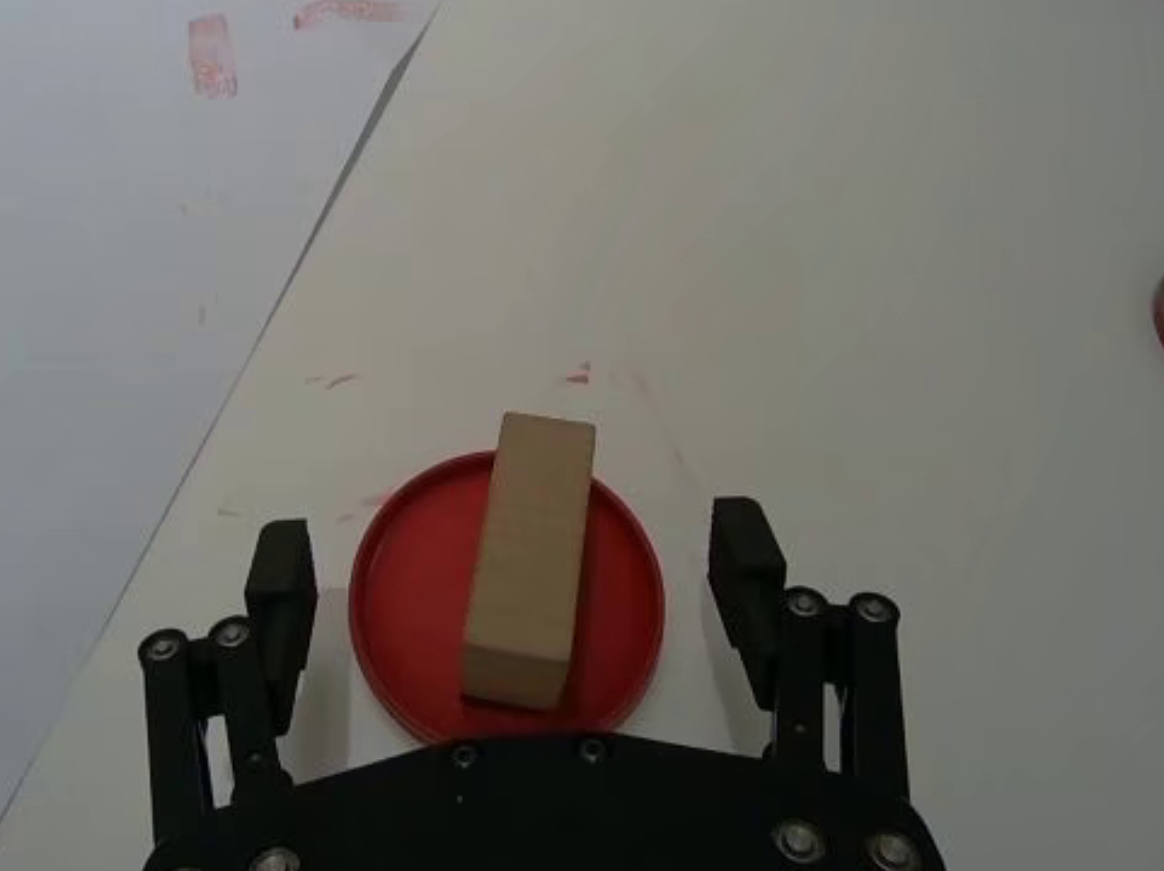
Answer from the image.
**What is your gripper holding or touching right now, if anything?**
My gripper's fingers are open and aren't holding anything.

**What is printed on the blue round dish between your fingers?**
The round dish between my fingers is red, not blue, and no print can be seen on it.

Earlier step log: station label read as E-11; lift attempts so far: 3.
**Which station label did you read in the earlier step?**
E-11

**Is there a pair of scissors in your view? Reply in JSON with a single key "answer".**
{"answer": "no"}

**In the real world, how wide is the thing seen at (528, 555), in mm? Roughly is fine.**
17

